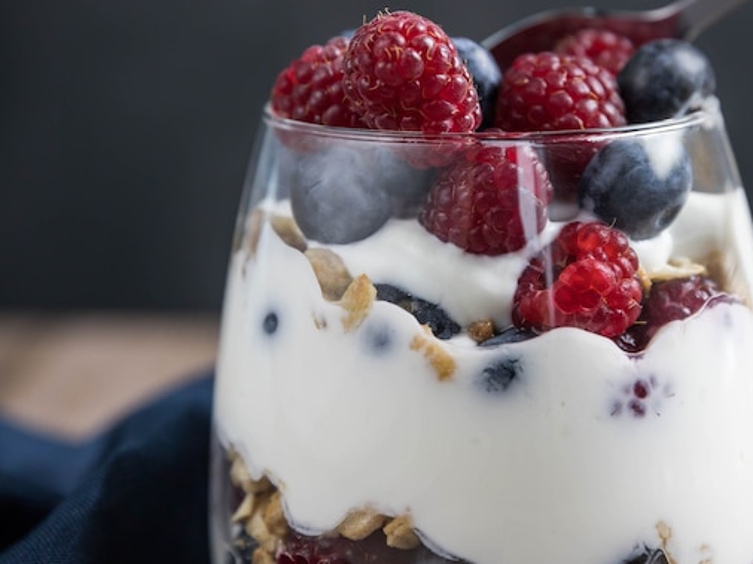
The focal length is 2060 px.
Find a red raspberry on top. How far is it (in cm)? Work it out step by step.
Location: (409, 78)
Endpoints: (353, 37), (478, 125)
Size in the image = √((478 − 353)² + (125 − 37)²) = 153 px
True size ≈ 2.2 cm
Distance = focal length × true size / size in the image = 2060 × 2.2 / 153 = 29.6 cm
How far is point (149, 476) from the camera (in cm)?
37.1
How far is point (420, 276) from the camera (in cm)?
30.2
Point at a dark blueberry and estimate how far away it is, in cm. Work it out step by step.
Location: (637, 185)
Endpoints: (579, 204), (691, 167)
Size in the image = √((691 − 579)² + (204 − 167)²) = 118 px
True size ≈ 1.7 cm
Distance = focal length × true size / size in the image = 2060 × 1.7 / 118 = 29.7 cm
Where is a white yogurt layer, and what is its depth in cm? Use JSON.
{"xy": [518, 436], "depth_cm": 30.3}
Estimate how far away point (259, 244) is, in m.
0.327
